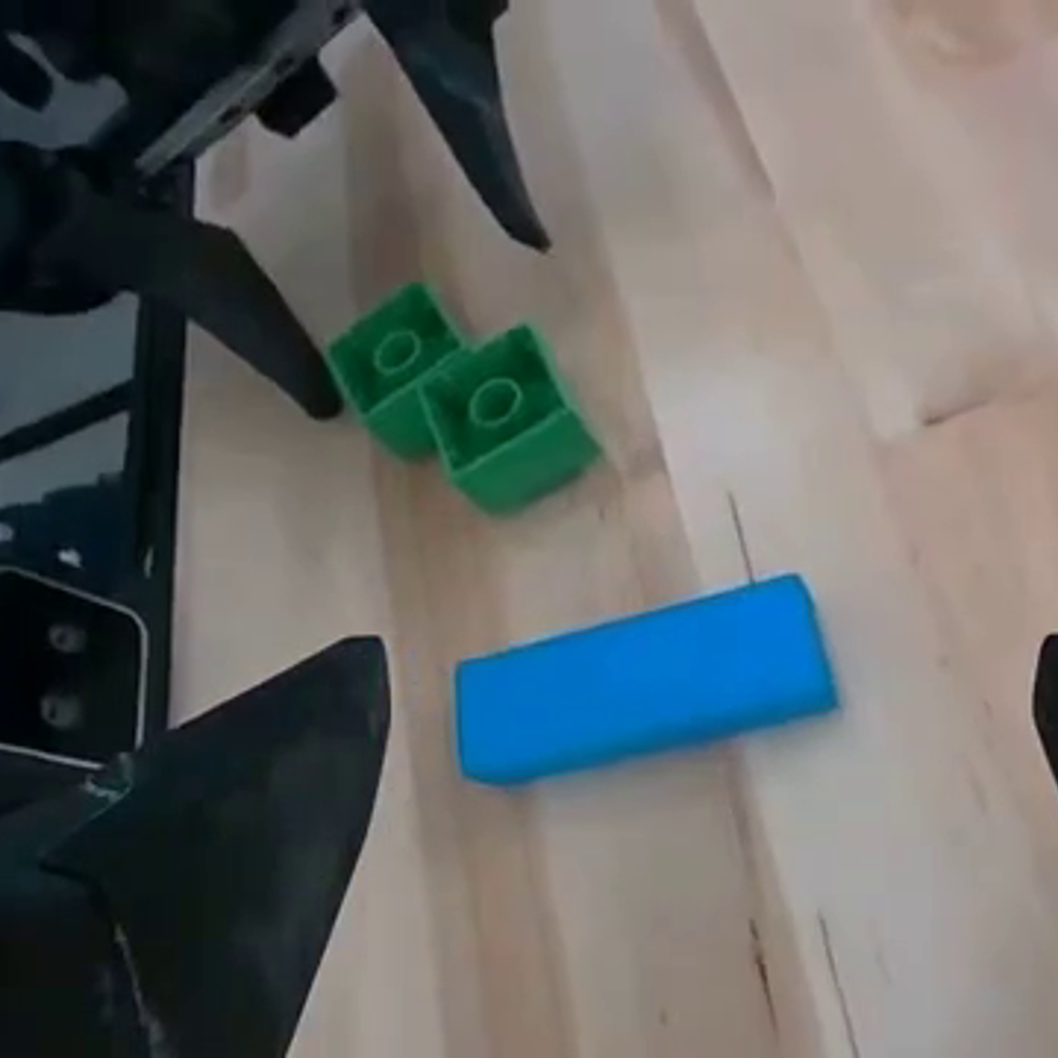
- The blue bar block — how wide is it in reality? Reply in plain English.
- 2.6 cm
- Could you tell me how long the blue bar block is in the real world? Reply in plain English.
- Around 7.4 cm long.
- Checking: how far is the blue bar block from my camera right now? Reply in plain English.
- The depth is 18.1 cm.
